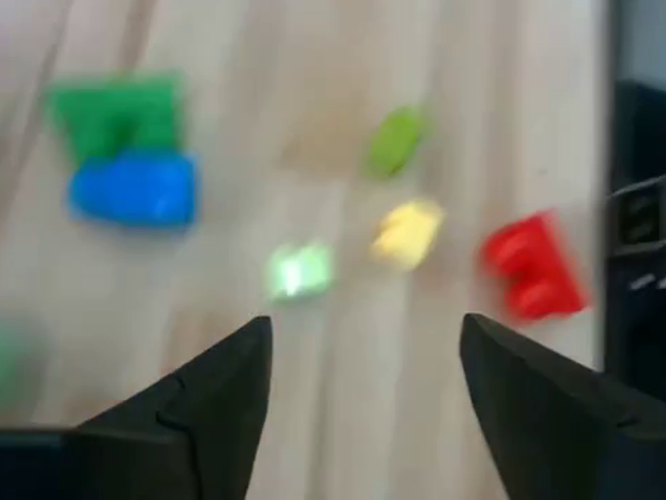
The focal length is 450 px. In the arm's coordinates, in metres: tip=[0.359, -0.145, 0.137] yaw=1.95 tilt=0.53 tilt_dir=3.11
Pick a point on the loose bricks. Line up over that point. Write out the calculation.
Loose bricks: pixel (300, 272)
Where the gripper would land: (288, 323)
Gap right in the picture ≈ 0.002 m
Gap up in the picture ≈ 0.026 m
Picture right, in the arm's axes = (cos(yaw), sin(yaw)) = (cos(1.95), sin(1.95)) = (-0.370, 0.929)
Picture up, in the arm's axes = (-sin(yaw), cos(yaw)) = (-0.929, -0.370)
Move = gap right * picture right + gap up * picture up = 0.002 * (-0.370, 0.929) + 0.026 * (-0.929, -0.370) = (-0.025, -0.008) m
New position = tip + move = (0.359, -0.145) + (-0.025, -0.008) = (0.334, -0.153) m
Distance to move = sqrt((-0.025)^2 + (-0.008)^2) = 0.026 m
Lined up before the move (within 0.02 m)? 0.026 >= 0.02, so no
